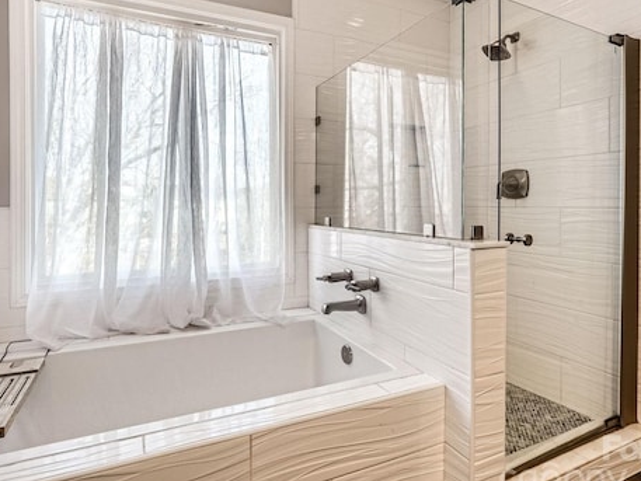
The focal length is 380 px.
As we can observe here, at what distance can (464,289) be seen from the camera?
1.09 meters

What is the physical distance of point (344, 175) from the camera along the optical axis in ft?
5.81

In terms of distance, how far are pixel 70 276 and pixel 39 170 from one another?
44 centimetres

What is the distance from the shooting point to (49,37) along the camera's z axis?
4.62 ft

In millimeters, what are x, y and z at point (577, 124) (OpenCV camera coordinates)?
(1040, -480, 1581)

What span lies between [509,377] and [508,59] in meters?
1.16

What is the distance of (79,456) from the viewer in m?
0.82

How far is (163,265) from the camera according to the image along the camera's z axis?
1.59 metres

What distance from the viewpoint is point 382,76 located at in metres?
1.55

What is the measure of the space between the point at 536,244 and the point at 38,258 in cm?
199

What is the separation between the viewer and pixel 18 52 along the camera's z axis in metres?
1.36

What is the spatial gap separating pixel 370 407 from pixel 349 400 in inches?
2.3

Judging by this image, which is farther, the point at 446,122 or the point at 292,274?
the point at 292,274

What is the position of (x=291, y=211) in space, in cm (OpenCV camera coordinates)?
(-15, -15, 188)

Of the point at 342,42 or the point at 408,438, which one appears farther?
the point at 342,42

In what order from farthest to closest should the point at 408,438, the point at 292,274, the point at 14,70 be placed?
the point at 292,274, the point at 14,70, the point at 408,438

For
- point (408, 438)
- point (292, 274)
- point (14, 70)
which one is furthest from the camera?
point (292, 274)

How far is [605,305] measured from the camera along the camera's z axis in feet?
5.30

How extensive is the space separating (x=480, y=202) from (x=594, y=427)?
106 centimetres

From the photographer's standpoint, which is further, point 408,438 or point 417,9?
point 417,9

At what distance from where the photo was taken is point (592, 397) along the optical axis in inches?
64.8

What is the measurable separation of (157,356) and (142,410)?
0.66 feet

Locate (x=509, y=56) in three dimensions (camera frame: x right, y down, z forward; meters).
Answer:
(0.70, -0.69, 1.41)
